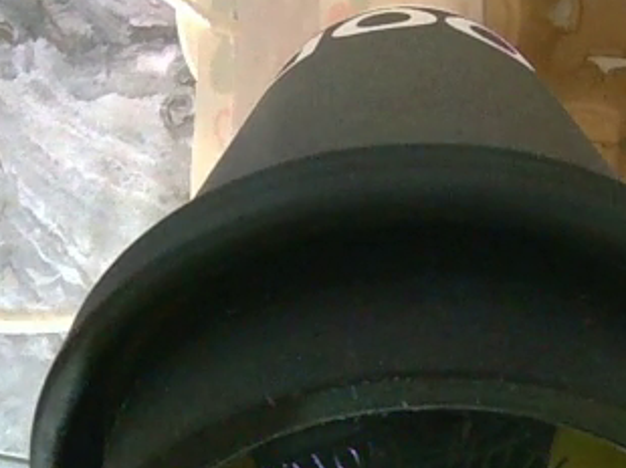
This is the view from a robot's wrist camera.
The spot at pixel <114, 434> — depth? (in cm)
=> Approx. 7.9cm
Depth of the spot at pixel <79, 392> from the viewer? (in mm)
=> Approx. 83mm
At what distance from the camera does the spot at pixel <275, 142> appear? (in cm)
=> Approx. 9.7cm
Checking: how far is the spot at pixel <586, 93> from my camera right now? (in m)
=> Approx. 0.377m
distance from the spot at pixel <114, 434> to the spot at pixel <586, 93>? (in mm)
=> Approx. 346mm
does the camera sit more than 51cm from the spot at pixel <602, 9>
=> No
